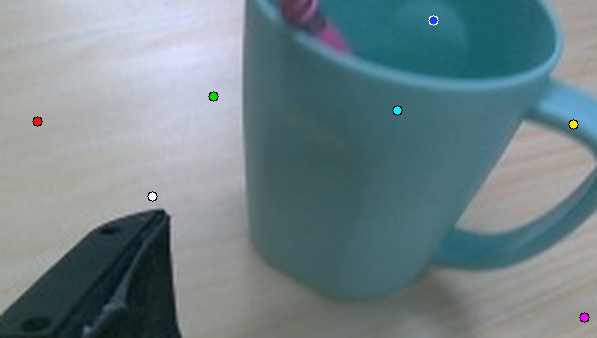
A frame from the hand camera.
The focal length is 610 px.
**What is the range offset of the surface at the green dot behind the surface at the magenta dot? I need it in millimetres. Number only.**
61

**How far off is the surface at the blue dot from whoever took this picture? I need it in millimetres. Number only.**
210

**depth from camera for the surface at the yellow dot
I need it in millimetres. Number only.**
153

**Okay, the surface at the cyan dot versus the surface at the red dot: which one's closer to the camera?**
surface at the cyan dot

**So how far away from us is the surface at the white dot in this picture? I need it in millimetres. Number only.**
233

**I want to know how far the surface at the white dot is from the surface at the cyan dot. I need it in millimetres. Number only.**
121

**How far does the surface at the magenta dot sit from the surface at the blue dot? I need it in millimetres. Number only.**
124

